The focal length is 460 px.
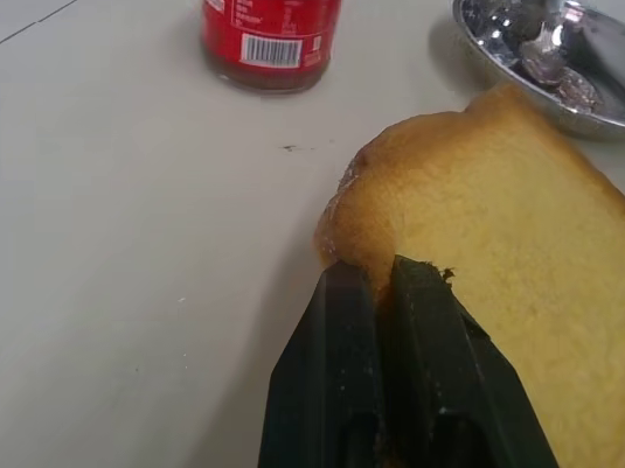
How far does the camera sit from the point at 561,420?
0.10 metres

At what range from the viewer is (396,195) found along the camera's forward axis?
4.38 inches

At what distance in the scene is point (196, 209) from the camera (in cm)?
15.3

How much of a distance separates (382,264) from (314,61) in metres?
0.12

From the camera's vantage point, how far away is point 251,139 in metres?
0.18

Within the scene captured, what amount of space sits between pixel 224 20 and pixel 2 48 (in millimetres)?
95

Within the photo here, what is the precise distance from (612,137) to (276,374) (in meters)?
0.22

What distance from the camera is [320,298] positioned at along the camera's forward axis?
7.9 centimetres

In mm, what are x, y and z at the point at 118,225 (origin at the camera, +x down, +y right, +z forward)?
(-3, -59, 144)

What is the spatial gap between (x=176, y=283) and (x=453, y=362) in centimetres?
9.3

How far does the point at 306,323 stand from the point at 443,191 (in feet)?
0.21

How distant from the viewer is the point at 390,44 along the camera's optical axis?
24.2 centimetres

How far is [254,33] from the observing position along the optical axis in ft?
0.56

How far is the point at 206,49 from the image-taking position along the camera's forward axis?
0.613 ft

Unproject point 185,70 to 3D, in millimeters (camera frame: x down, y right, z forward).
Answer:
(-70, -54, 198)

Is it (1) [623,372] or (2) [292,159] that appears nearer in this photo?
(1) [623,372]

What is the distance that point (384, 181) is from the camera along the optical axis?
11.2cm

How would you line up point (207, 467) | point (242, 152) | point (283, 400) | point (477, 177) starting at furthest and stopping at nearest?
point (242, 152) → point (477, 177) → point (207, 467) → point (283, 400)

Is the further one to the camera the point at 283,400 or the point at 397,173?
the point at 397,173

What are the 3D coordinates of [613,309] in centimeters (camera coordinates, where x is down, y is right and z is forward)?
(2.1, 8.1, 11.9)

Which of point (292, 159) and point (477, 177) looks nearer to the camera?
point (477, 177)

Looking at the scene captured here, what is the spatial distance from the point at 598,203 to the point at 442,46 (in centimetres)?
14.3

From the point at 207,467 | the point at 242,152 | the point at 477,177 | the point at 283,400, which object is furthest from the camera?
the point at 242,152
